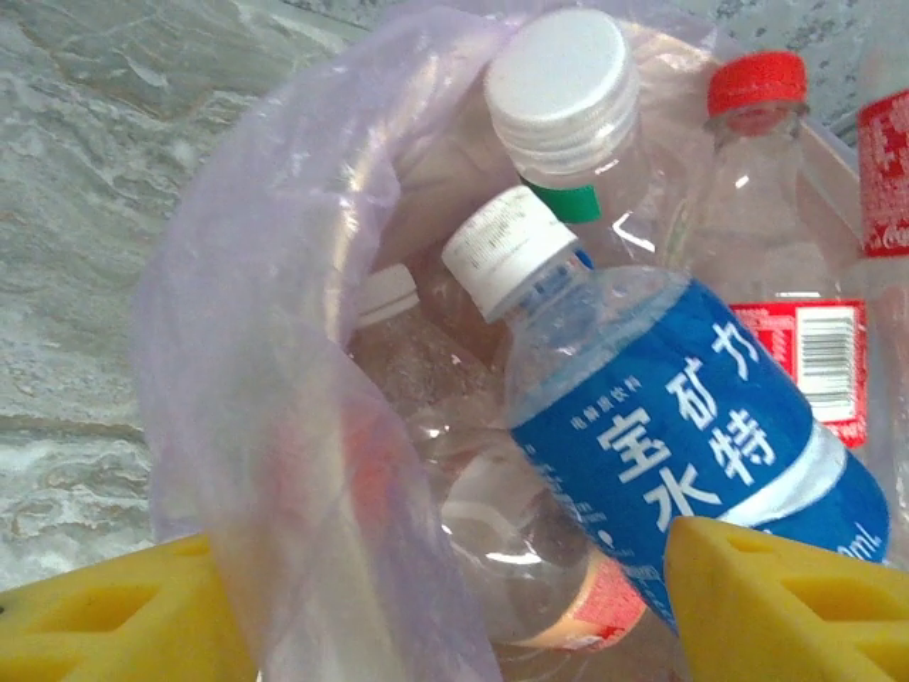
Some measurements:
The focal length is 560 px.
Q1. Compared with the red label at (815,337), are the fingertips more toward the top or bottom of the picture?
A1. bottom

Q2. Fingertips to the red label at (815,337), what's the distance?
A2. about 5.1 inches

